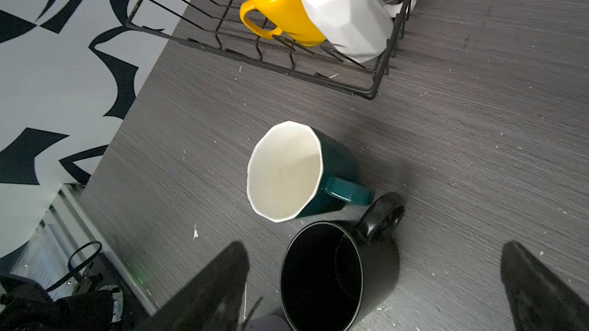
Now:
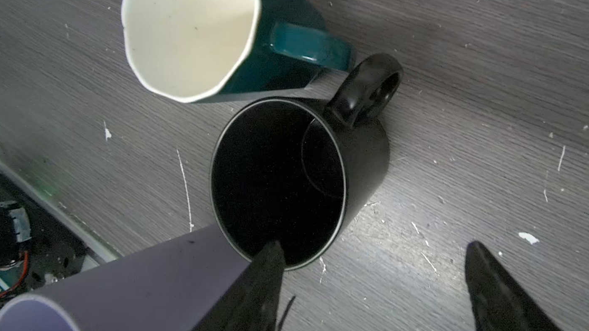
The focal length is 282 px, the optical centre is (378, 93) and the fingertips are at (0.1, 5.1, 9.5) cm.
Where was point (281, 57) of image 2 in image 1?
[329, 195]
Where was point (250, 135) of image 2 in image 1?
[305, 246]
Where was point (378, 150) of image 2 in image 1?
[390, 261]
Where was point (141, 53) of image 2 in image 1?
[254, 190]
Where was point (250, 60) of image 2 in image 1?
[314, 198]
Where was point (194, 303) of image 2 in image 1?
out of view
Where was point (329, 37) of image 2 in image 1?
[358, 187]
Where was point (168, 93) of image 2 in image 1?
[267, 215]
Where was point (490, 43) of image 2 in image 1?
[469, 184]
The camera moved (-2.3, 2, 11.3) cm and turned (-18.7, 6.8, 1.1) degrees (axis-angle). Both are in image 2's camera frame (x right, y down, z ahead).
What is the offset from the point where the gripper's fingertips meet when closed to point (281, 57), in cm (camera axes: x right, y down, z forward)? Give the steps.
Match in image 1: (329, 195)
Lens distortion: small, but non-square pixels can throw off triangulation
Depth by eye ≈ 15.1 cm
Right of the camera = (x - centre x) × depth / focal length = (281 - 378) × 15.1 / 282 = -5.2 cm
Down from the camera = (y - centre y) × depth / focal length = (57 - 93) × 15.1 / 282 = -1.9 cm
From the fingertips = (right, down, depth) - fingertips = (-5.2, -1.9, 15.1) - (0.1, 5.1, 9.5) = (-5.3, -7.0, 5.6) cm
Between the fingers? no
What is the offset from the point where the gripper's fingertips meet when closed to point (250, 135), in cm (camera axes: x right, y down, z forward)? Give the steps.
Match in image 1: (305, 246)
Lens distortion: small, but non-square pixels can throw off triangulation
Depth by eye ≈ 17.0 cm
Right of the camera = (x - centre x) × depth / focal length = (250 - 378) × 17.0 / 282 = -7.7 cm
Down from the camera = (y - centre y) × depth / focal length = (135 - 93) × 17.0 / 282 = 2.5 cm
From the fingertips = (right, down, depth) - fingertips = (-7.7, 2.5, 17.0) - (0.1, 5.1, 9.5) = (-7.8, -2.6, 7.5) cm
Between the fingers? no
